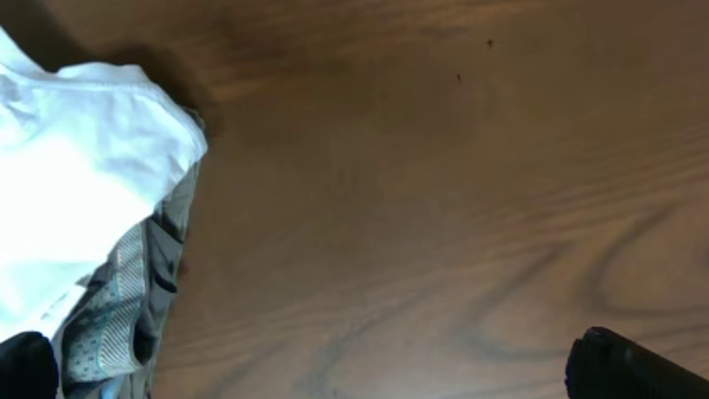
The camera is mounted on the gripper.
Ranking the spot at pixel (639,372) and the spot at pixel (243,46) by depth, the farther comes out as the spot at pixel (243,46).
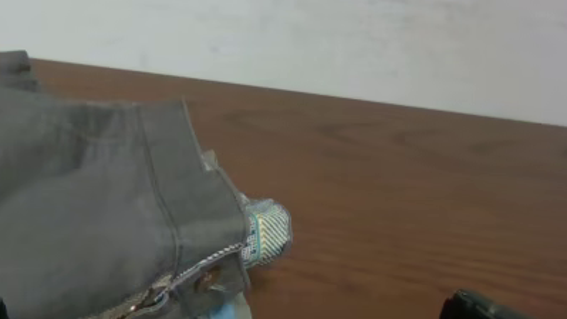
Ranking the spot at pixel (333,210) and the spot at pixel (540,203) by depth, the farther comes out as the spot at pixel (540,203).
